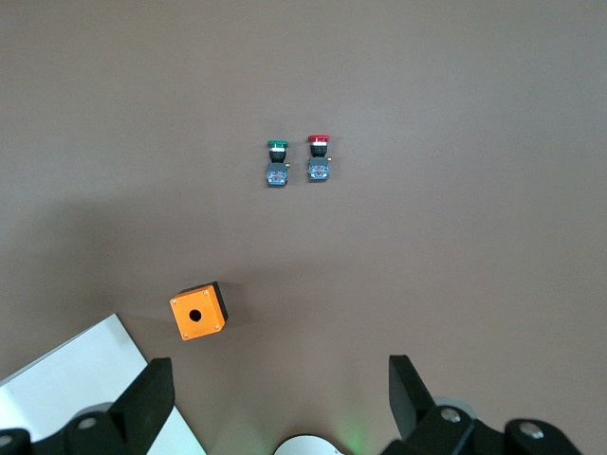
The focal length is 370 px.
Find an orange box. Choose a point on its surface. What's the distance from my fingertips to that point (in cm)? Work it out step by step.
Where the fingertips would meet: pixel (281, 362), depth ≈ 16.4 cm
Orange box: pixel (199, 308), depth ≈ 64.1 cm
Forward = object depth - fingertip depth = 64.1 - 16.4 = 47.7 cm
Right of the fingertips ≈ -17.5 cm
Down from the fingertips ≈ 8.0 cm
Total distance = √(forward² + right² + down²) = √(47.7² + (-17.5)² + 8.0²) = 51.4 cm
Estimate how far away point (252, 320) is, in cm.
70.8
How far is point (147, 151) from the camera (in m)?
0.67
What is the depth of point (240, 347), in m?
0.71
